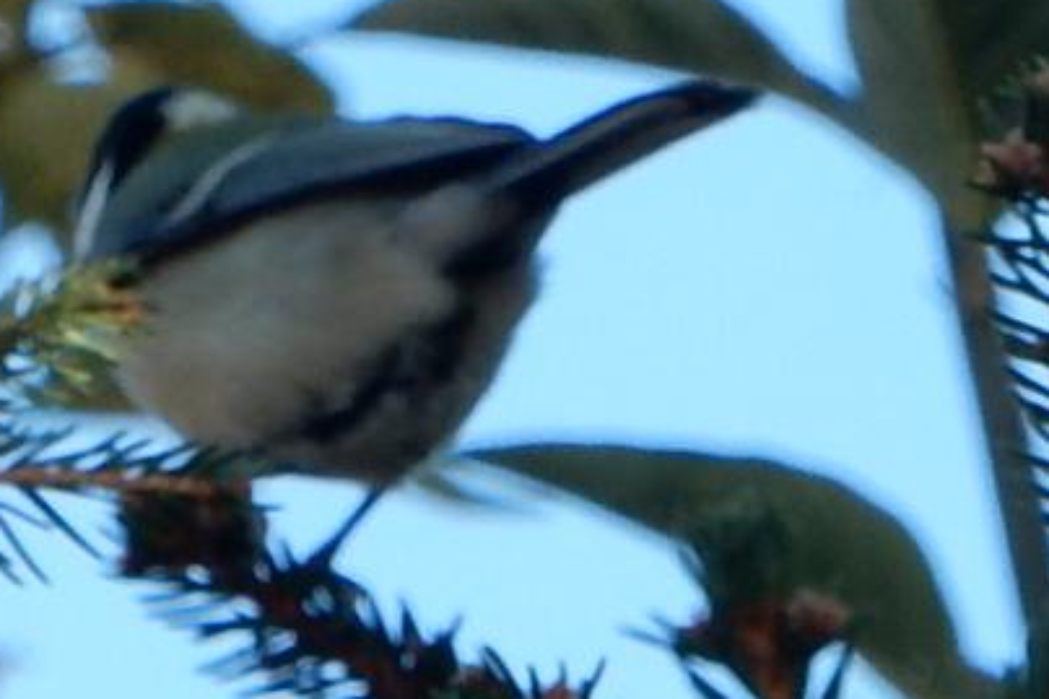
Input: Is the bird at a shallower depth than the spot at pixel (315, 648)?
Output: No.
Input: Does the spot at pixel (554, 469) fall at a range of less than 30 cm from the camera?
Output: No.
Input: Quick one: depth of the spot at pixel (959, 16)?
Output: It's roughly 54 cm from the lens.
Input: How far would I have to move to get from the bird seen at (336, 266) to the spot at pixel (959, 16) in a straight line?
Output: Around 25 cm, point to point.
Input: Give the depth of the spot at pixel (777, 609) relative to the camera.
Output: I'd estimate 43 cm.
